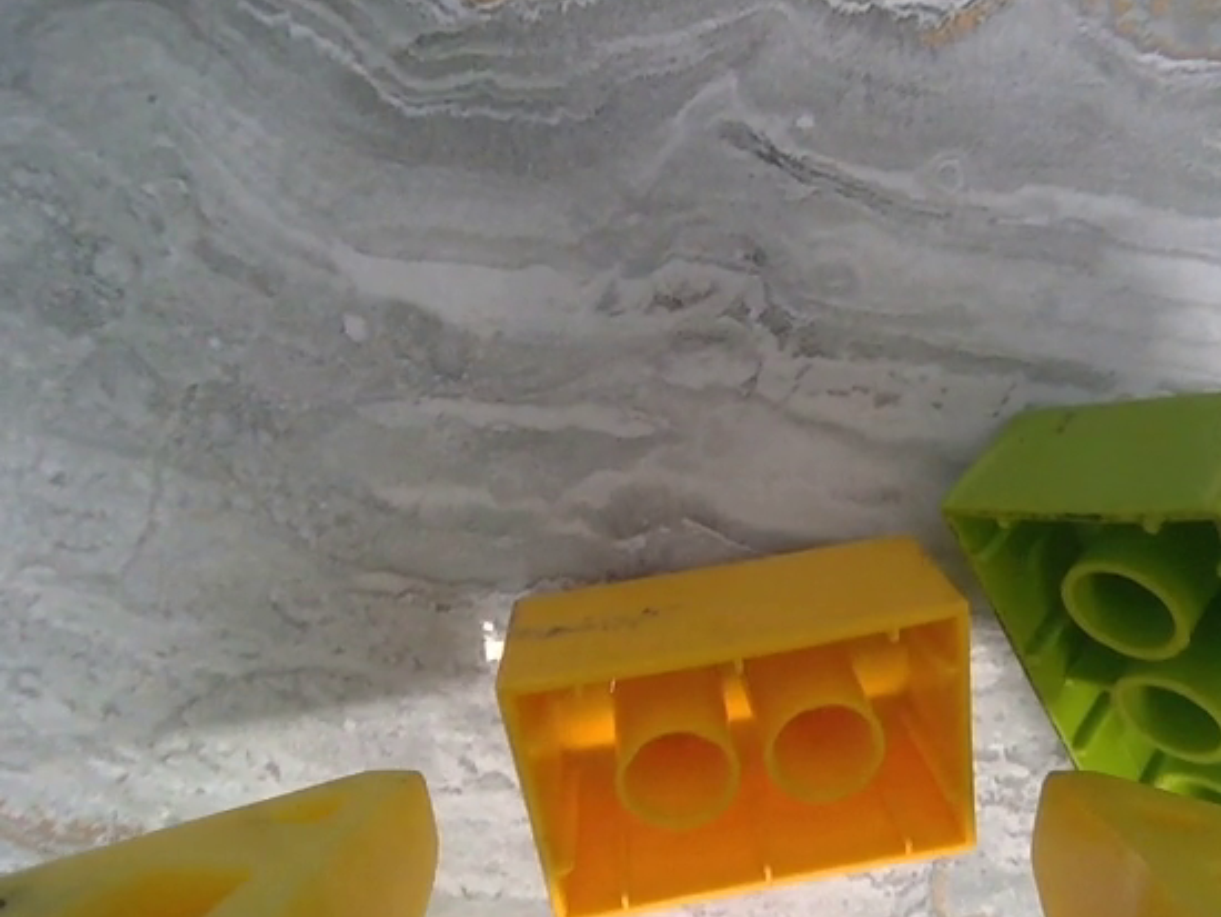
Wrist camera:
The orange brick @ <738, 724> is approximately 1.9 inches in width.
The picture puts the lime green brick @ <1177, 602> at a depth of 3.3 inches.
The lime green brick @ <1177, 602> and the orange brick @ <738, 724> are 1.8 inches apart.
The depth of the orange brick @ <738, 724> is 3.8 inches.
